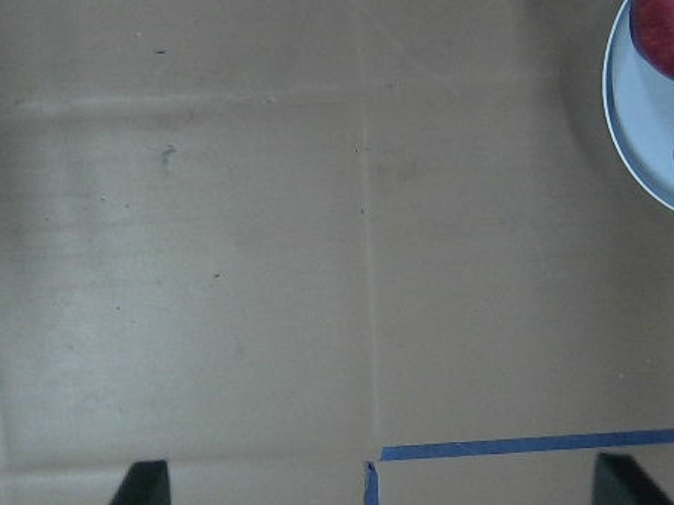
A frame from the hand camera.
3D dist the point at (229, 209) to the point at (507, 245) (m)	0.18
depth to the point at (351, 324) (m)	0.45
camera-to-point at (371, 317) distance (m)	0.45
